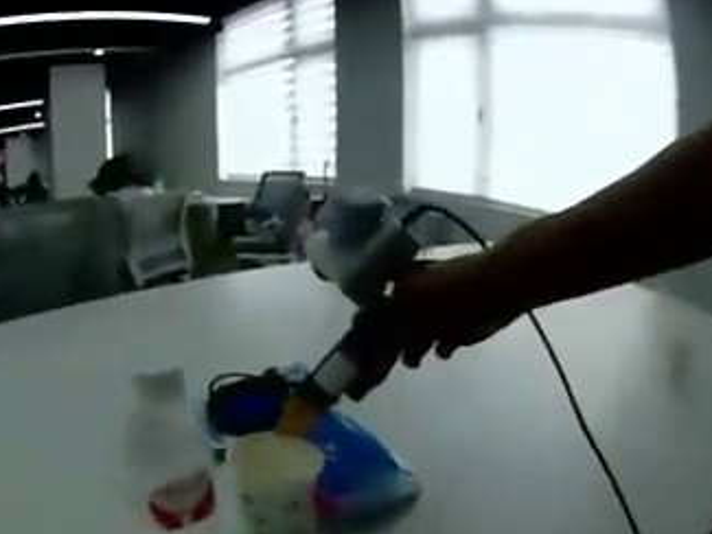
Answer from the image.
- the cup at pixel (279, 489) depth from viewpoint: 31cm
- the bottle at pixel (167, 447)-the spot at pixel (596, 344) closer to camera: the bottle at pixel (167, 447)
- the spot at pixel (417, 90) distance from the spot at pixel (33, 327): 261cm
